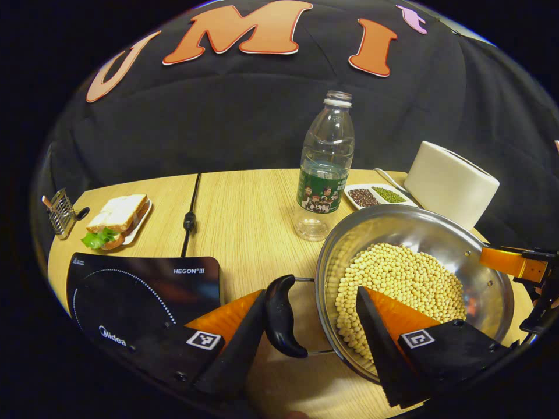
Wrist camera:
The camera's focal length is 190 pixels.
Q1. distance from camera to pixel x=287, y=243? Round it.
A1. 26cm

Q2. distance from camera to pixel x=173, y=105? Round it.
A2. 33cm

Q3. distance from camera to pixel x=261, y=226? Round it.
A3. 29cm

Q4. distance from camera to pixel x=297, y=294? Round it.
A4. 19cm

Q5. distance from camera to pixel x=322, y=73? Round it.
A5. 26cm

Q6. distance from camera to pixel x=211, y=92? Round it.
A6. 32cm

